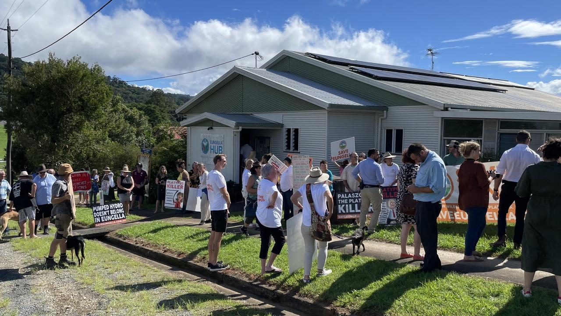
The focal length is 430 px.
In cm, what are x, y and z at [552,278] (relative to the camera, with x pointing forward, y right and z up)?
(608, 386, -171)

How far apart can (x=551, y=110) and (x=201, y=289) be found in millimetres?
17838

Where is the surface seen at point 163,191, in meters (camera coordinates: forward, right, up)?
(15.66, -4.27, -1.21)

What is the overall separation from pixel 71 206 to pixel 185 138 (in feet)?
61.5

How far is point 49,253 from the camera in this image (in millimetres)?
8578

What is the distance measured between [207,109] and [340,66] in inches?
309

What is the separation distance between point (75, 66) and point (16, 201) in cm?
1316

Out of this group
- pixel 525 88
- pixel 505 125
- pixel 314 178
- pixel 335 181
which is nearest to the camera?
pixel 314 178

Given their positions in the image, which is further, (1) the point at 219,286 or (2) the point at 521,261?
(1) the point at 219,286

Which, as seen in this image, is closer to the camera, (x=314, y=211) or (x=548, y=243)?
(x=548, y=243)

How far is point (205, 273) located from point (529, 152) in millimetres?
6163

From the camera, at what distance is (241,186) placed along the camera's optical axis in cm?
1866

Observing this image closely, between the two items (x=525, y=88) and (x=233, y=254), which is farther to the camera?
(x=525, y=88)

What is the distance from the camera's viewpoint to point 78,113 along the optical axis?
2295 cm

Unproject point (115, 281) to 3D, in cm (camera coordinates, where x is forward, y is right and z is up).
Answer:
(750, -289, -215)

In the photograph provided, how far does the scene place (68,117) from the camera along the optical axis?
74.9 feet

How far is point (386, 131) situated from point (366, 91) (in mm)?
2022

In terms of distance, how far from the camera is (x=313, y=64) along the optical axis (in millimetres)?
21578

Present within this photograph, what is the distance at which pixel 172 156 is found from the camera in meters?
23.2

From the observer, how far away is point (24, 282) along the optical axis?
7469 millimetres

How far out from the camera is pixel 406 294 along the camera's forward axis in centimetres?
570

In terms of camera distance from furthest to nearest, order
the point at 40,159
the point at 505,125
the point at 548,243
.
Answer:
the point at 40,159, the point at 505,125, the point at 548,243

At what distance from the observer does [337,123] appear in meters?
17.0
